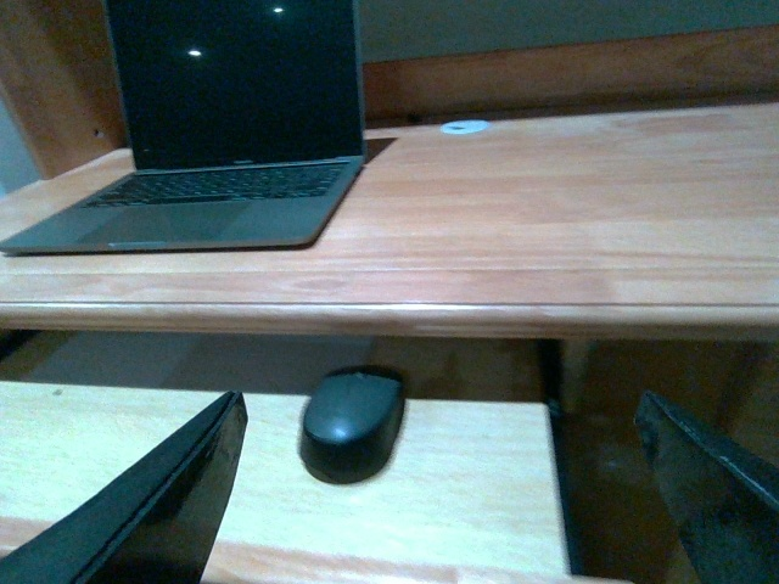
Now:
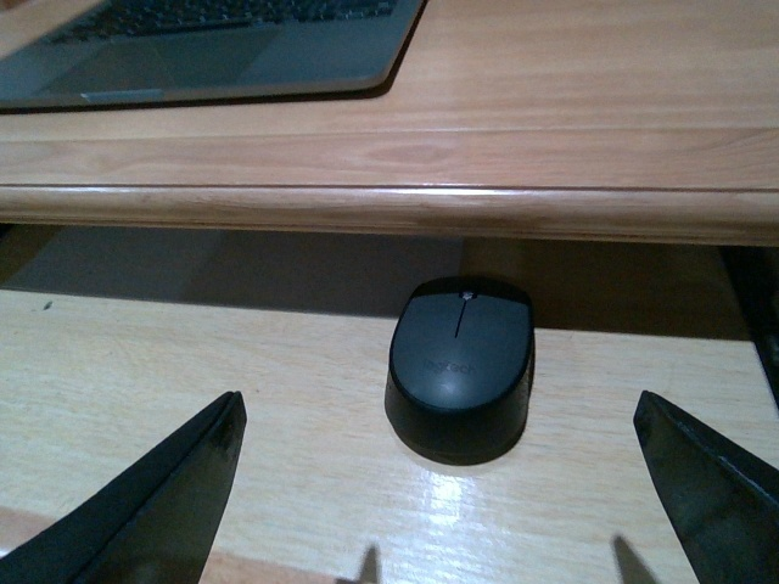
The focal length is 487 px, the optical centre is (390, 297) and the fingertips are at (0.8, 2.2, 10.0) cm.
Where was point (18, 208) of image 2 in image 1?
[60, 317]
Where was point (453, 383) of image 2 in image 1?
[341, 426]
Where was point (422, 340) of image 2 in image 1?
[325, 402]
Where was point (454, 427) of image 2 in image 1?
[340, 457]
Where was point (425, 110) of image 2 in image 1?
[335, 257]
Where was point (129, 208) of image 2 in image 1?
[136, 317]
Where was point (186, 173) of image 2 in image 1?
[177, 295]
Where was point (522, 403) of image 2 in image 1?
[387, 441]
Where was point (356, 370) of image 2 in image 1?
[281, 429]
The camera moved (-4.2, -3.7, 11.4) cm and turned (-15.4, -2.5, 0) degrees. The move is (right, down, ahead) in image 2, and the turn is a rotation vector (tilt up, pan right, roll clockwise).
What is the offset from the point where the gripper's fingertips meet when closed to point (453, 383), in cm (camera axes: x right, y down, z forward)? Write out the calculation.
In image 1: (341, 426)
Lens distortion: small
With the camera's turn undone = (341, 426) rotated by (15.4, 2.5, 0) degrees = (364, 292)
Disparity in y = 292 − 383 = -91 px
Pixels from centre = 292 − 297 = -5 px
Depth = (focal length × move down − pixels from centre × move ahead) / disparity = (487 × (-3.7) − (-5) × 11.4) / (-91) = (-1801.9 − (-57)) / (-91) = -1744.9 / (-91) = 19.2 cm
Right of the camera = (x − centre x) × depth / focal length = (453 − 390) × 19.2 / 487 = 2.5 cm
Down from the camera = (y − centre y) × depth / focal length = (383 − 297) × 19.2 / 487 = 3.4 cm
Offset = (right, down, depth) − fingertips = (2.5, 3.4, 19.2) − (0.8, 2.2, 10.0) = (1.7, 1.2, 9.2) cm
Between the fingers? no
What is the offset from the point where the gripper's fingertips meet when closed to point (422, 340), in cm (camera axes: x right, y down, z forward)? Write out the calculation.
In image 1: (325, 402)
Lens distortion: small
With the camera's turn undone = (325, 402) rotated by (15.4, 2.5, 0) degrees = (348, 269)
Disparity in x = 348 − 422 = -74 px
Pixels from centre = 348 − 390 = -42 px
Depth = (focal length × move right − pixels from centre × move ahead) / disparity = (487 × (-4.2) − (-42) × 11.4) / (-74) = (-2045.4 − (-478.8)) / (-74) = -1566.6 / (-74) = 21.2 cm
Right of the camera = (x − centre x) × depth / focal length = (422 − 390) × 21.2 / 487 = 1.4 cm
Down from the camera = (y − centre y) × depth / focal length = (340 − 297) × 21.2 / 487 = 1.9 cm
Offset = (right, down, depth) − fingertips = (1.4, 1.9, 21.2) − (0.8, 2.2, 10.0) = (0.6, -0.3, 11.2) cm
Between the fingers? no
